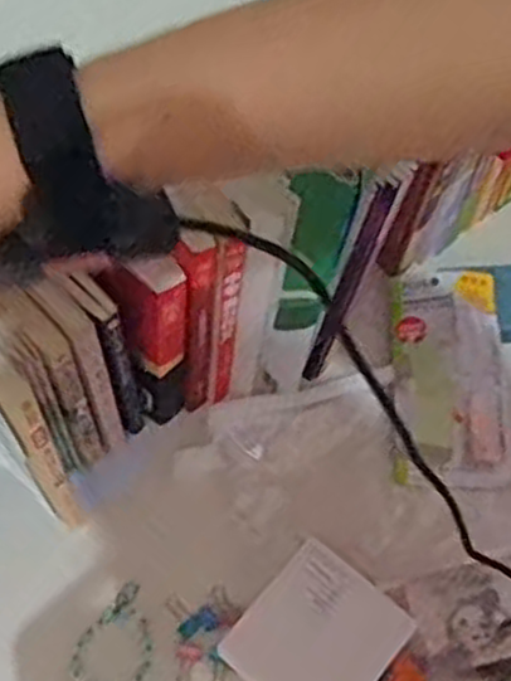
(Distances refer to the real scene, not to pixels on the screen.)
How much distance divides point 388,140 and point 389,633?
0.431 m

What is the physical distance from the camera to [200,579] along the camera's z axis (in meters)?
0.762

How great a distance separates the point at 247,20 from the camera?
0.285 metres

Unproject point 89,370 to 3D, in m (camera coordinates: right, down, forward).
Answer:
(-0.123, 0.022, 0.673)

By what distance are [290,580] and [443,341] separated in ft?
0.982

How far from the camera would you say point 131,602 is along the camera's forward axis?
0.754 metres

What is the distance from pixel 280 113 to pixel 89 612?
22.30 inches

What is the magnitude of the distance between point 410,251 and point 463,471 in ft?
0.787

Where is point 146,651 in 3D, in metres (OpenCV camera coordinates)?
(-0.088, 0.246, 0.737)

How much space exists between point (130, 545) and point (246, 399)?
0.538 feet

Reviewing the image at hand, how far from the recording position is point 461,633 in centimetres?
71.9

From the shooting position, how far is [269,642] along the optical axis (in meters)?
0.633

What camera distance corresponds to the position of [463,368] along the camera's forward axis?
83.9 cm

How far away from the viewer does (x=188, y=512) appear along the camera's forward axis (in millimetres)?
781

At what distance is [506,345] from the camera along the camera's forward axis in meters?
0.861

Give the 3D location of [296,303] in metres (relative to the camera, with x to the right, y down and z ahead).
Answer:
(0.030, -0.029, 0.722)

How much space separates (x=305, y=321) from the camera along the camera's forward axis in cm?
73.2
